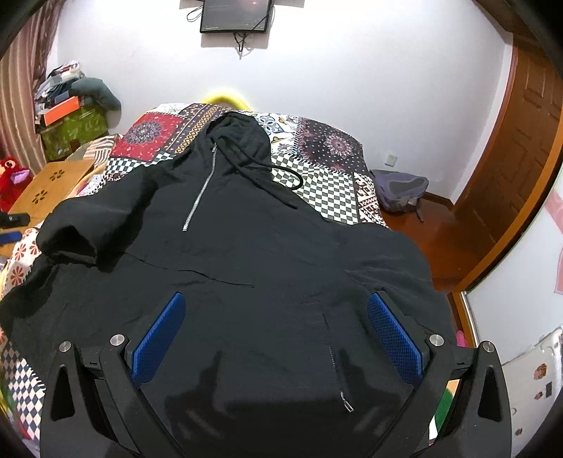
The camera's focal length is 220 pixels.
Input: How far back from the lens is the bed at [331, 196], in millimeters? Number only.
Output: 487
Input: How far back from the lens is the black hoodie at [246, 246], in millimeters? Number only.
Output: 303
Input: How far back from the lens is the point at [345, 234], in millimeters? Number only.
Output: 363
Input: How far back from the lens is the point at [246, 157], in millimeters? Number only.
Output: 398
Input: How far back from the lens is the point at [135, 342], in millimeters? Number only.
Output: 64
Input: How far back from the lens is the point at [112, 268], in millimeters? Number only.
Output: 228
